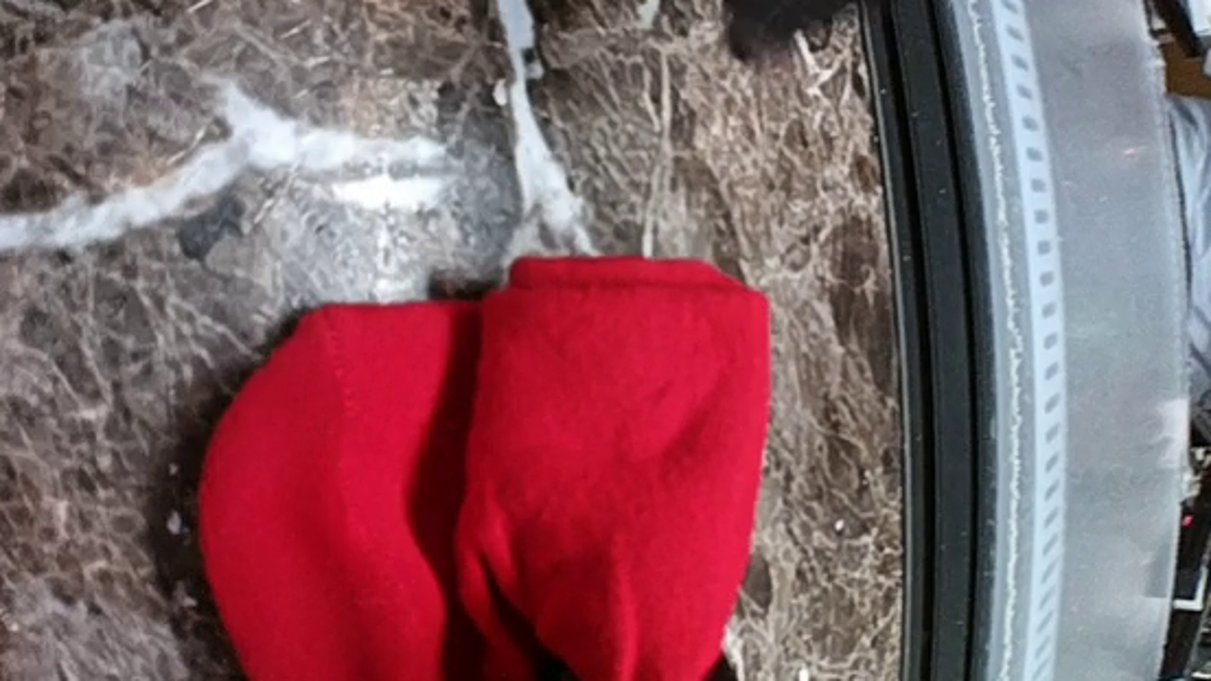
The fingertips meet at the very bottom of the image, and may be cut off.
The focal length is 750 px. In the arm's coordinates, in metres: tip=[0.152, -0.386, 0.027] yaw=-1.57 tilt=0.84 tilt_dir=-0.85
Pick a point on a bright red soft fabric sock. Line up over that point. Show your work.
Bright red soft fabric sock: pixel (623, 393)
Going straight down, the gripper lands at: (570, 637)
Error right in the picture ≈ -0.009 m (measured parallel to the ground, though from here the point appears right of the landing spot)
Error up in the picture ≈ 0.038 m
Picture right, in the arm's axes = (cos(yaw), sin(yaw)) = (cos(-1.57), sin(-1.57)) = (0.001, -1.000)
Picture up, in the arm's axes = (-sin(yaw), cos(yaw)) = (1.000, 0.001)
Move = error right * picture right + error up * picture up = -0.009 * (0.001, -1.000) + 0.038 * (1.000, 0.001) = (0.038, 0.009) m
Target = tip + move = (0.152, -0.386) + (0.038, 0.009) = (0.190, -0.377) m
Distance to move = sqrt(0.038^2 + 0.009^2) = 0.039 m
Lined up to begin with (within 0.02 m)? 0.039 >= 0.02, so no
